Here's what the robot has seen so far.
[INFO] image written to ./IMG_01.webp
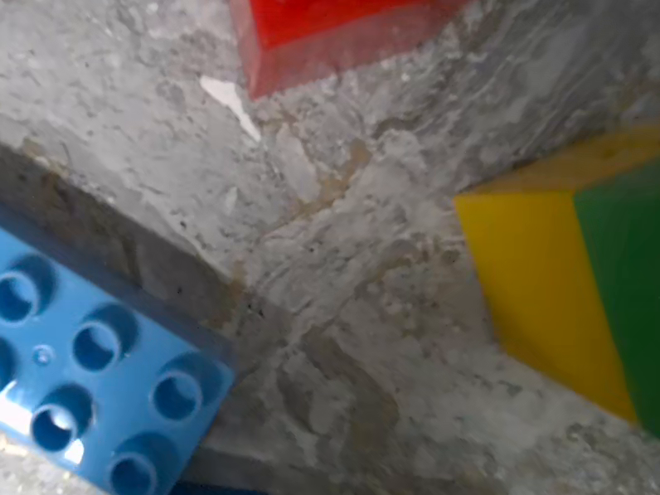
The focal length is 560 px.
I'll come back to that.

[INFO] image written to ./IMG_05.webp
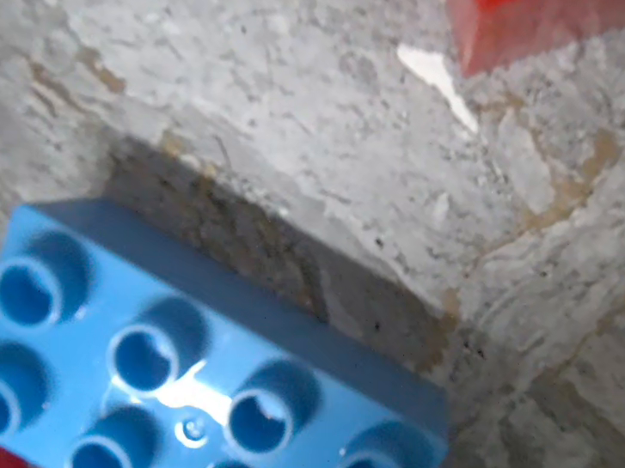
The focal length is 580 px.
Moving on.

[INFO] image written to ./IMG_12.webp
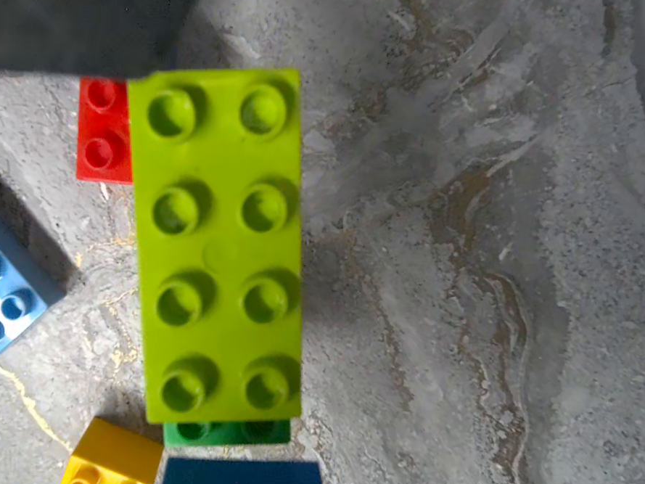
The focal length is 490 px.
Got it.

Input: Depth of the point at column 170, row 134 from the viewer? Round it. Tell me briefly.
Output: Roughly 9 centimeters from the viewpoint.
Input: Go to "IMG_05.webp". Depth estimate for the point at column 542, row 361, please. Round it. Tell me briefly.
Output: Around 9 centimeters.
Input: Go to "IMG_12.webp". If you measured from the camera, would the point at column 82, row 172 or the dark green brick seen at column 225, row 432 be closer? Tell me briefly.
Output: The dark green brick seen at column 225, row 432 is the nearer one.
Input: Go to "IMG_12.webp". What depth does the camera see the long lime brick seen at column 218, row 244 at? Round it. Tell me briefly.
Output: The camera is 9 centimeters from the long lime brick seen at column 218, row 244.
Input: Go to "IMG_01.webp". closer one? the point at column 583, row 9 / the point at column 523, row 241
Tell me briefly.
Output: The point at column 523, row 241 sits closer.
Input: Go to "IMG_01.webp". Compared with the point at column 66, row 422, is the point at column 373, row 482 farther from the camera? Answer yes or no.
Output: Yes
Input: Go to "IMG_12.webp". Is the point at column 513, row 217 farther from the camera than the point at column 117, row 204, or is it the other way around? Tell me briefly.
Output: the point at column 513, row 217
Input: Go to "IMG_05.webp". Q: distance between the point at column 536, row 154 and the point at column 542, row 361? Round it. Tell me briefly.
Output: My estimate is 3 centimeters.
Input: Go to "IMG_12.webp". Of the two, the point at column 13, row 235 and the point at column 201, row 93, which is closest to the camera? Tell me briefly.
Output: The closer one is the point at column 201, row 93.
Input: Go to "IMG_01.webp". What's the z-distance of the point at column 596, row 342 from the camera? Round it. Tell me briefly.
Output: Close to 9 centimeters.
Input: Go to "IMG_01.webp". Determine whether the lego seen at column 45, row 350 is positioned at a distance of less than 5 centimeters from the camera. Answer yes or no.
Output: No
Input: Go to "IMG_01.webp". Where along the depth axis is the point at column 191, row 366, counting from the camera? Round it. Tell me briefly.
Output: Estimated at 9 centimeters.
